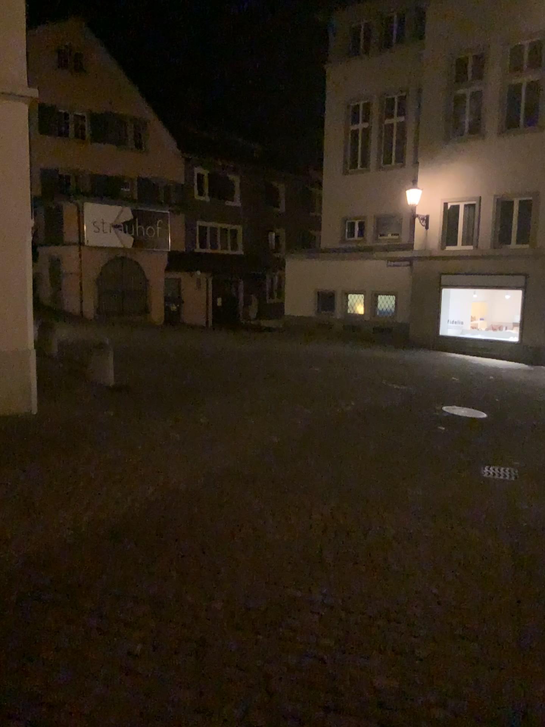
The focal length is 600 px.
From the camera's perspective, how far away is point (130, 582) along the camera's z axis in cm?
330

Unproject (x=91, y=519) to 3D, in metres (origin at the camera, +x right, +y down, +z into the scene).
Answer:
(-1.23, 1.12, 4.13)

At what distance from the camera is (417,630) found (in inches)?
121

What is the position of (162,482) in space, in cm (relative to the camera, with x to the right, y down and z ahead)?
(-90, 105, 498)

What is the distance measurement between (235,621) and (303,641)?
1.16ft

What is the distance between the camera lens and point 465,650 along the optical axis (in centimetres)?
291

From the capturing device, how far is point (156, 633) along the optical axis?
111 inches

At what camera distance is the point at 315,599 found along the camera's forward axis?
10.9ft

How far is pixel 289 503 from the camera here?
480cm

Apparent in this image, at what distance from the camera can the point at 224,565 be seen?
3629 mm

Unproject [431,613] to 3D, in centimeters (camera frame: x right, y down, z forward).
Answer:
(86, 139, 325)

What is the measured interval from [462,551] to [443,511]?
2.53 feet

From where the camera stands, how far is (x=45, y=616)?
2.89 m

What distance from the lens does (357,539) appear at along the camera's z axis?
13.8 feet
